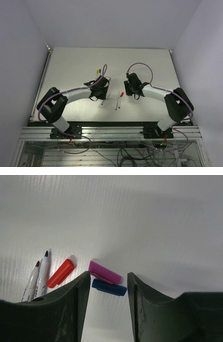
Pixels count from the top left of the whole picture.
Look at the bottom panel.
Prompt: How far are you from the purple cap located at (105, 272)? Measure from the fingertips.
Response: 1.4 cm

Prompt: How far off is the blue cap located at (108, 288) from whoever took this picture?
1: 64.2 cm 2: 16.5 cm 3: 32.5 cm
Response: 2

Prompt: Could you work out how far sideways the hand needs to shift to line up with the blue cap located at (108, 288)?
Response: 0.3 cm to the left

